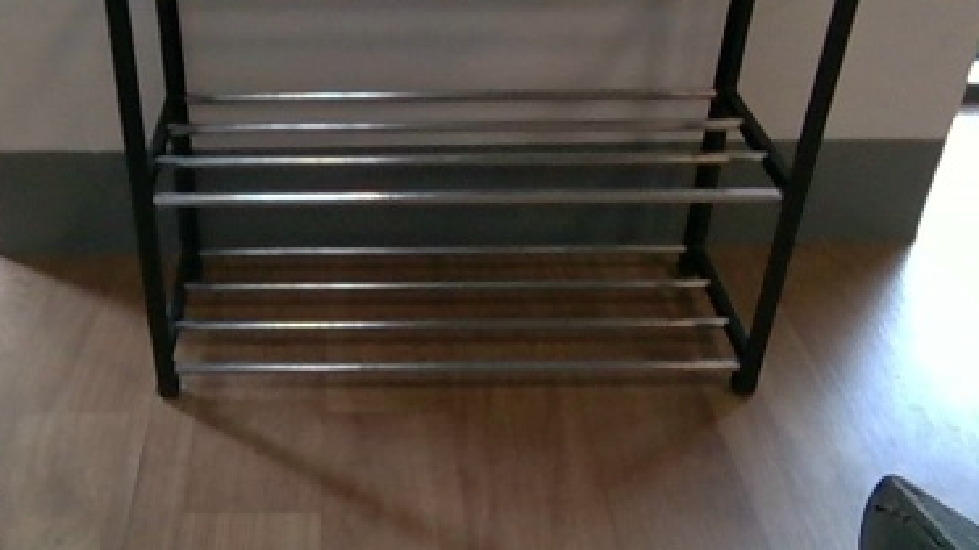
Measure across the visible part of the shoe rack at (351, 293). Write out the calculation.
True size ≈ 50.3 cm
Edges: (106, 9), (856, 9)
Size in pixels = 856 - 106 = 750 px
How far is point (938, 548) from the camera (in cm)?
8.8
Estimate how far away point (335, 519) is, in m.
0.77
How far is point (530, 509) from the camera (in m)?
0.78
